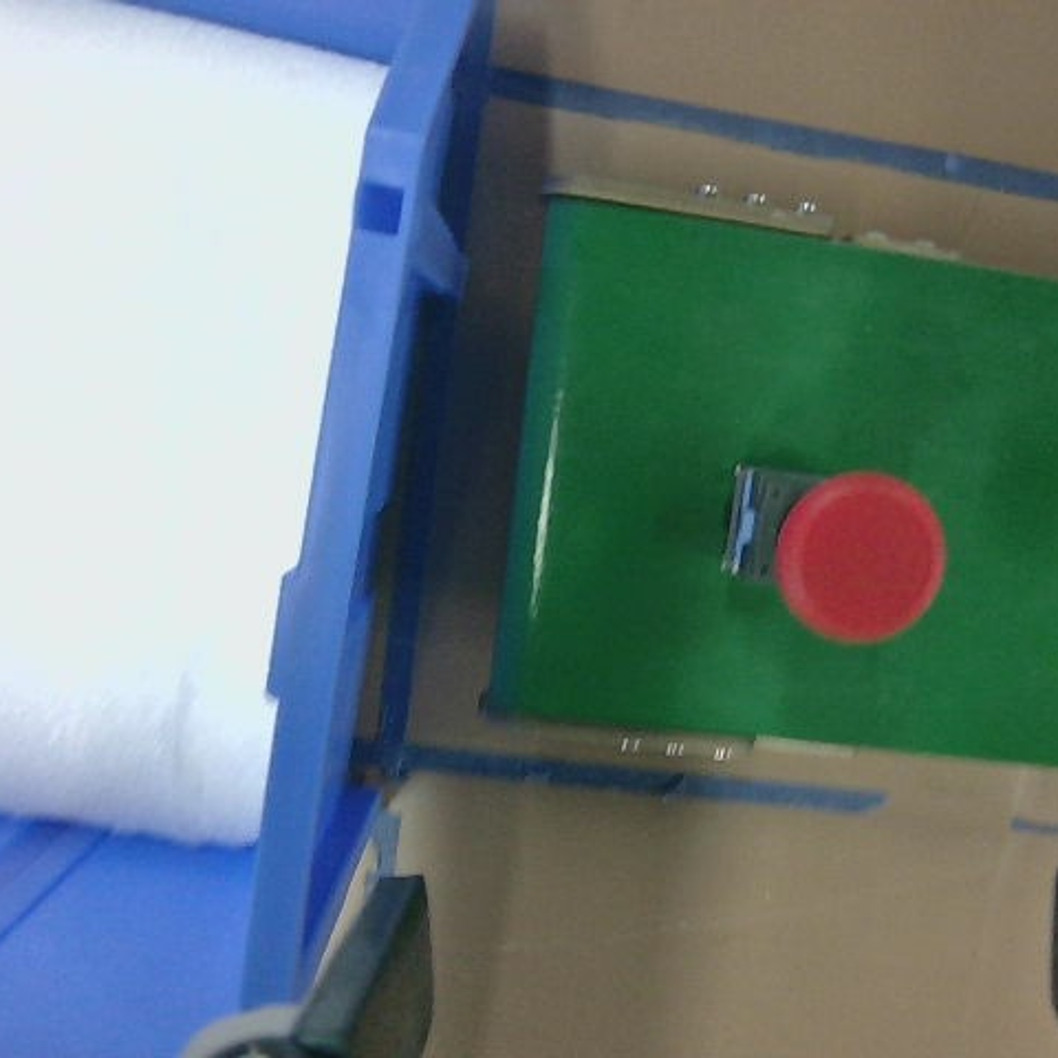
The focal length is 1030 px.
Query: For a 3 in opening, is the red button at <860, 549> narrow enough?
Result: Yes
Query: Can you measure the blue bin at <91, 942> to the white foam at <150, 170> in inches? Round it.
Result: 9
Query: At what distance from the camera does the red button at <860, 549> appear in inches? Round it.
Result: 11
